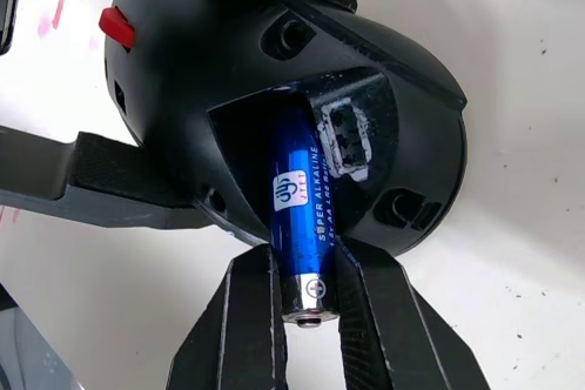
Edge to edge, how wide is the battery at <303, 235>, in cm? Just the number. 1.3
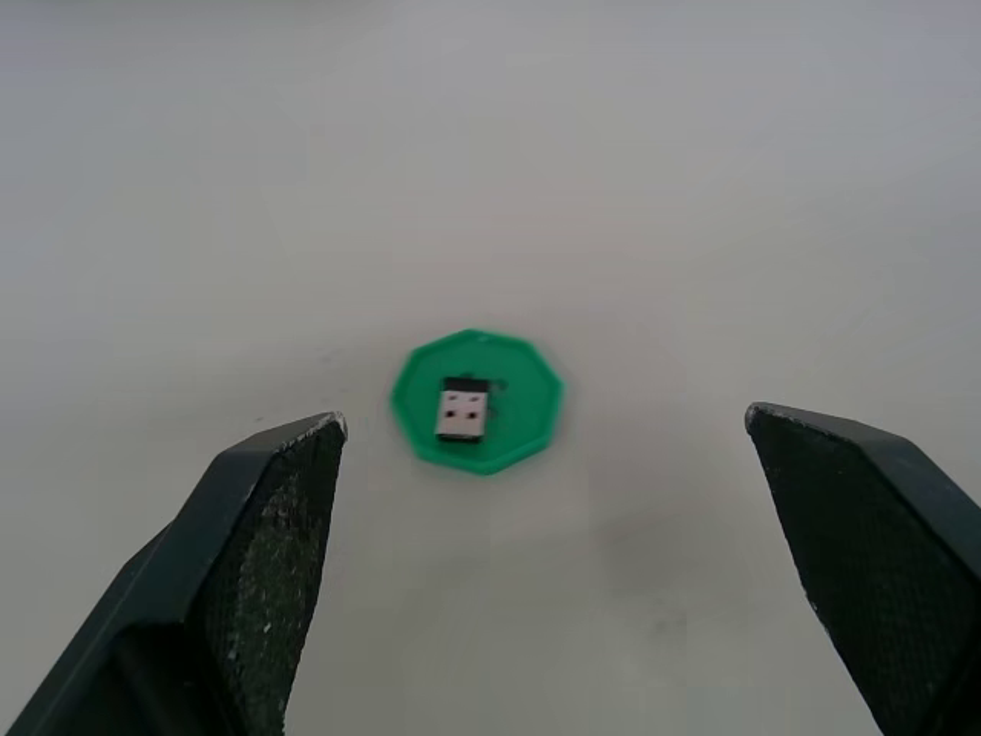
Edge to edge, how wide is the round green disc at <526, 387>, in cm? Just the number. 4.5
